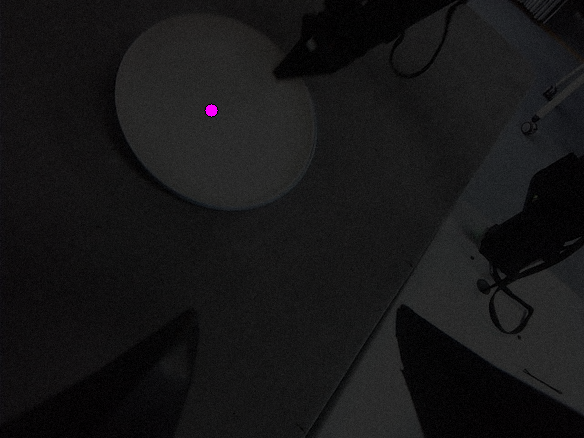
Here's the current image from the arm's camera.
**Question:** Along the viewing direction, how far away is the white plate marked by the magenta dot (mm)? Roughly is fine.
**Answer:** 472 mm.

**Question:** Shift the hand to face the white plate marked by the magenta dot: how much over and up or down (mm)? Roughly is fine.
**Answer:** Left: 101 mm, then up: 23 mm.

